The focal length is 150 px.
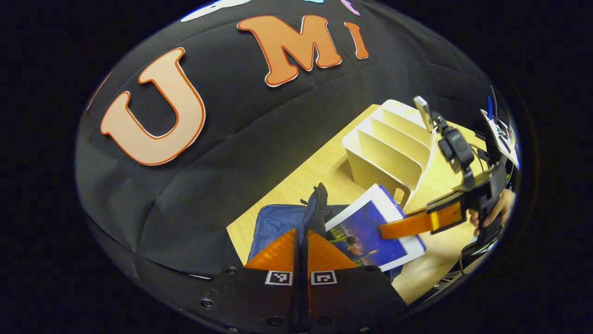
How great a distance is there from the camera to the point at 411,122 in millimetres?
396

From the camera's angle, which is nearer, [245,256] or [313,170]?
[245,256]

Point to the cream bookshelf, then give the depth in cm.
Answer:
(389, 148), 35.8 cm

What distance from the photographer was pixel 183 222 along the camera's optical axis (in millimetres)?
387

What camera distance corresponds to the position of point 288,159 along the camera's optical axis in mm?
565

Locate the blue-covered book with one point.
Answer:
(370, 228)

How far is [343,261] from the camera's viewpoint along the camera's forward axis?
79 mm

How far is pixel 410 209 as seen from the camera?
1.065 feet

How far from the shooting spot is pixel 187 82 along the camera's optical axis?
216mm

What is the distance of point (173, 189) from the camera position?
13.35 inches

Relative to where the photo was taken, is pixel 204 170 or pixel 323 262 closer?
pixel 323 262

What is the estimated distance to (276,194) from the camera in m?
0.572

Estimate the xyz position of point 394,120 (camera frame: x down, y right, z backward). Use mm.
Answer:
(-221, 390, -457)

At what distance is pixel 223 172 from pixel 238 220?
26.0 centimetres

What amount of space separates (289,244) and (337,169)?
471 mm

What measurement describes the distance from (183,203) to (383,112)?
32.51 inches

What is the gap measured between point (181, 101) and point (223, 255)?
710 mm

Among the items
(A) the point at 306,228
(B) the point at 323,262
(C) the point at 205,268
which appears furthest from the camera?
(C) the point at 205,268

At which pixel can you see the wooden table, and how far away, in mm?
(319, 162), 600 mm

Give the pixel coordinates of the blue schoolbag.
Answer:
(278,220)

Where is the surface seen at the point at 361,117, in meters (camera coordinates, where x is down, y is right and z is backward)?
(-0.326, 0.356, -0.705)
